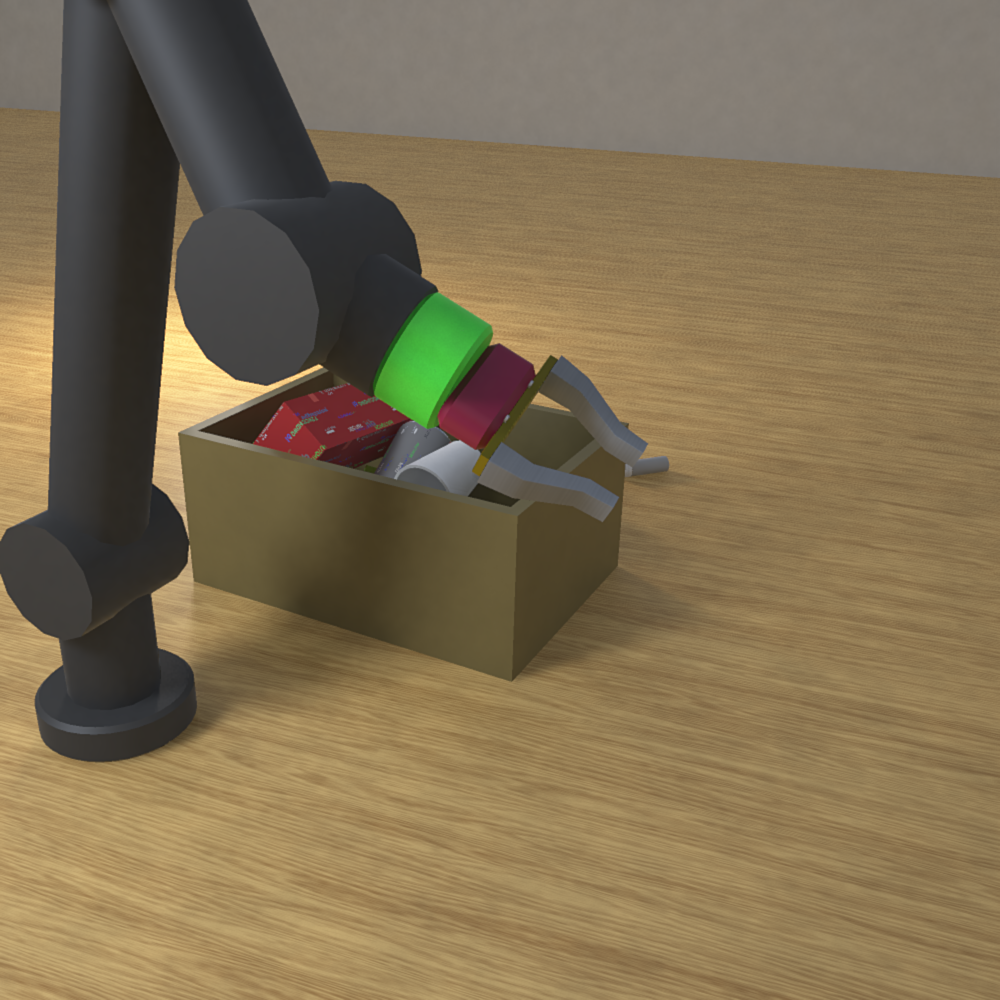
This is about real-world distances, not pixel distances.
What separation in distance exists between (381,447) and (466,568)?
27.3cm

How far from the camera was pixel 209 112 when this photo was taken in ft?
2.008

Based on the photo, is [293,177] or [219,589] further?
[219,589]

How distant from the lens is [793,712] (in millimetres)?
987

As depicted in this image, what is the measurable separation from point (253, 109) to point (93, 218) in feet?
0.524

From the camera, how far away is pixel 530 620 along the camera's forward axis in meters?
1.028

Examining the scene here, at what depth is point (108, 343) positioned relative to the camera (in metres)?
0.755

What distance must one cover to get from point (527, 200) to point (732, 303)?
4.022 ft

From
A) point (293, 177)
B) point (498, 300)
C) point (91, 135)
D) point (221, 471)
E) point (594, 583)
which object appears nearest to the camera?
point (293, 177)

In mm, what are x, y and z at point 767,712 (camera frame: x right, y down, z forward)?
(239, 190, 986)

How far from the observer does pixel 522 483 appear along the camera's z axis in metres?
0.608

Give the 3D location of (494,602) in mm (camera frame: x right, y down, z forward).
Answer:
(-5, 92, 994)

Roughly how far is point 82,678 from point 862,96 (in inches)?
153.84

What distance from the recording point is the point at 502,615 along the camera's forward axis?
3.266 ft

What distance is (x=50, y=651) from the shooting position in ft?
3.434

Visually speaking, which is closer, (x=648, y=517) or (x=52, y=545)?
(x=52, y=545)

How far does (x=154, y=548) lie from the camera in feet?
2.884
